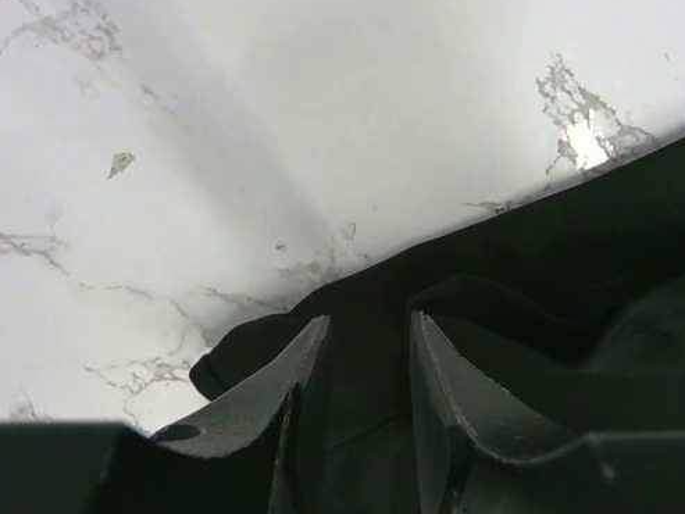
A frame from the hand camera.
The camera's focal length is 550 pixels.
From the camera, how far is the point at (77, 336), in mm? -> It's roughly 213 mm from the lens.
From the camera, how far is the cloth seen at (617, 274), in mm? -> It's roughly 182 mm from the lens.
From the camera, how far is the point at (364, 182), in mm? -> It's roughly 191 mm from the lens.
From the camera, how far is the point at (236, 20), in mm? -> It's roughly 179 mm from the lens.
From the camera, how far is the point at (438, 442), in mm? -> It's roughly 93 mm from the lens.
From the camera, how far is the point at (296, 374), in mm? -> It's roughly 104 mm from the lens.
